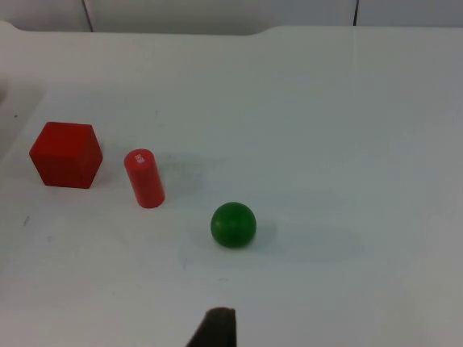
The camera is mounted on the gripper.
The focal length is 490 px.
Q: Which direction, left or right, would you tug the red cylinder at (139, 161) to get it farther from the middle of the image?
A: left
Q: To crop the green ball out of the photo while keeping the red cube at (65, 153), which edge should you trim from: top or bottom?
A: bottom
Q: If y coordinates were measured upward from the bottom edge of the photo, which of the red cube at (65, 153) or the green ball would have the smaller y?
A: the green ball
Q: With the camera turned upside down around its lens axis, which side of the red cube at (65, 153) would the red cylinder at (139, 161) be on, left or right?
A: left
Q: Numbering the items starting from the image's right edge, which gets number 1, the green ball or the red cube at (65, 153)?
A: the green ball
